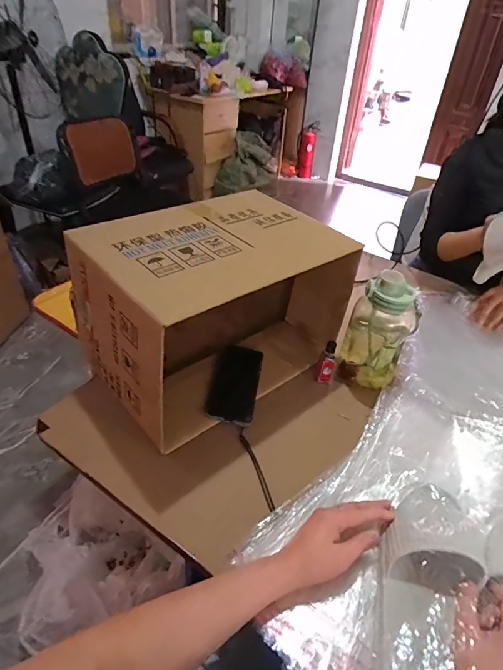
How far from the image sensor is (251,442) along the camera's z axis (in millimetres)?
654

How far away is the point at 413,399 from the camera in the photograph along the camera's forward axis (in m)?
0.655

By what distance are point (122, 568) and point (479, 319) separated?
3.528 ft

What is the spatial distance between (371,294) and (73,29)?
2.213 m

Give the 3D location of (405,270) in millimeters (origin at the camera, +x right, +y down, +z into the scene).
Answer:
(411, -172, 1102)

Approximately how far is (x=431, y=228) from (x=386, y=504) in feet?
2.894

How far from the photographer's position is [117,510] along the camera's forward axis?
1160mm

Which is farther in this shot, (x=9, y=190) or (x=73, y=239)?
(x=9, y=190)

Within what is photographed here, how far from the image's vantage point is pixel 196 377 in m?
0.714

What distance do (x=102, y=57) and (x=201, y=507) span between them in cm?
193.8

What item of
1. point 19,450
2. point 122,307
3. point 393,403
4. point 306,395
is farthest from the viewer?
point 19,450

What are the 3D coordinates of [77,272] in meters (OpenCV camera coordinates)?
(-0.260, -0.093, 0.615)

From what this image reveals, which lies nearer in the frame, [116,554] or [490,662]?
[490,662]

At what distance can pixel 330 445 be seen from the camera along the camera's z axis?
69.1 cm

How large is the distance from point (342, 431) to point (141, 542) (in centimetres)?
71.4

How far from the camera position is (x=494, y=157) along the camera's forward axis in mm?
1026

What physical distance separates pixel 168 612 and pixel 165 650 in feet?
0.099

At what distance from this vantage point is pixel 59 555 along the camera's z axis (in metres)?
1.040

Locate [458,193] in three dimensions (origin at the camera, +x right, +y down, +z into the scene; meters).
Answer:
(0.546, -0.373, 1.084)

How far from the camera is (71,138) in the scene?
1596 mm

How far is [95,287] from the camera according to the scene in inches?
23.32

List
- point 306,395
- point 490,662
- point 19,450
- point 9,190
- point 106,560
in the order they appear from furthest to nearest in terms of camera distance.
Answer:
point 9,190 > point 19,450 > point 106,560 > point 306,395 > point 490,662

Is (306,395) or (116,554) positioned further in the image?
(116,554)
